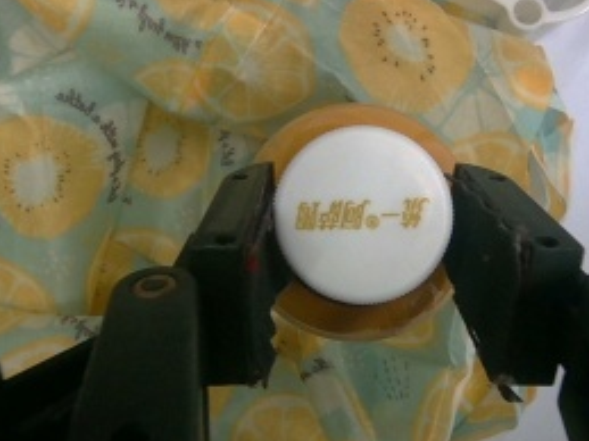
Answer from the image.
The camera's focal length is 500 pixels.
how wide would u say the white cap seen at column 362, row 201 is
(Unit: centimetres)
Maybe 3.2 centimetres.
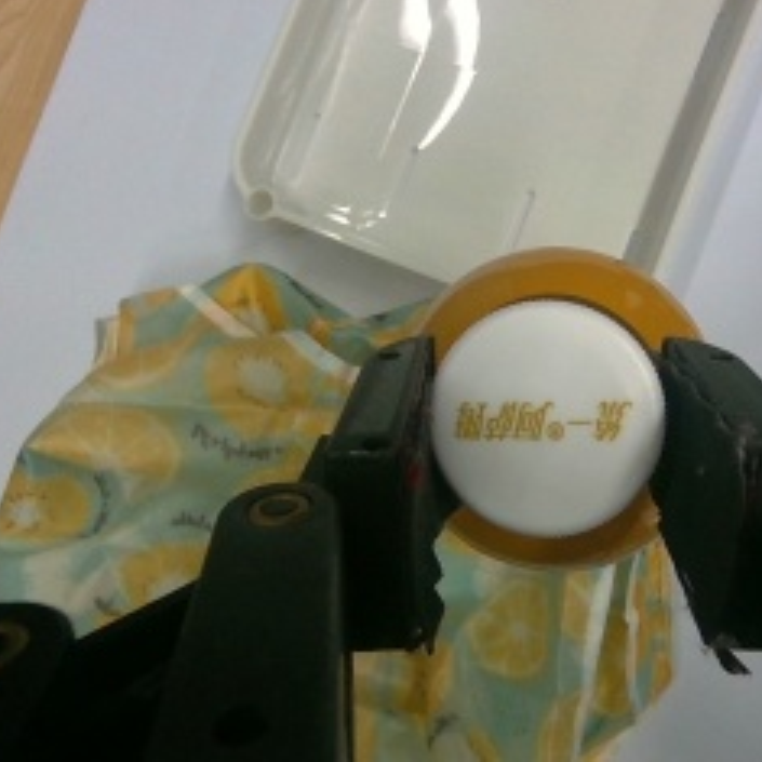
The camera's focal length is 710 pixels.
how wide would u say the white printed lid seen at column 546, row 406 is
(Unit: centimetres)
Maybe 3.1 centimetres.
